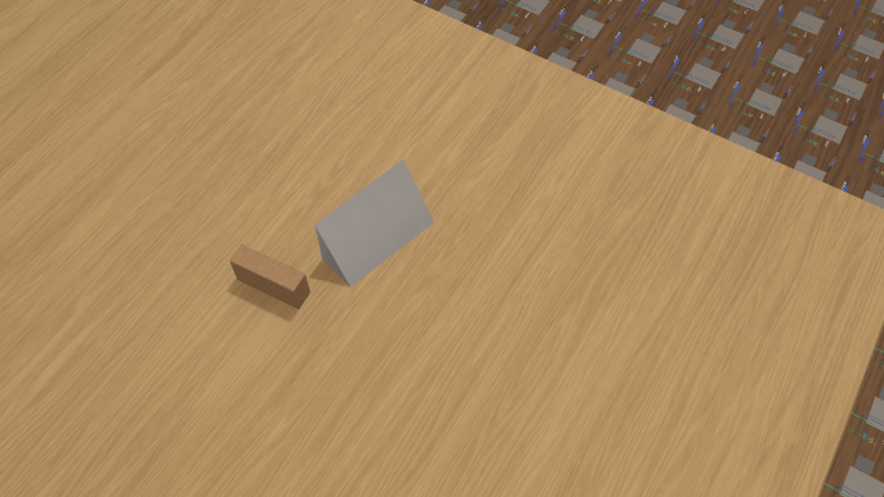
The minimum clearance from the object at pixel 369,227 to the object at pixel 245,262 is 30 mm.
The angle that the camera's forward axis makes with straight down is 31°.
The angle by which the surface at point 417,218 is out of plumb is 34°.
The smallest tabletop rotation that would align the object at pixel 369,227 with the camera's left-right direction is 44°.
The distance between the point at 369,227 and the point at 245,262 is 114 mm.
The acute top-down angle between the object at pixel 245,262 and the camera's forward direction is 64°.
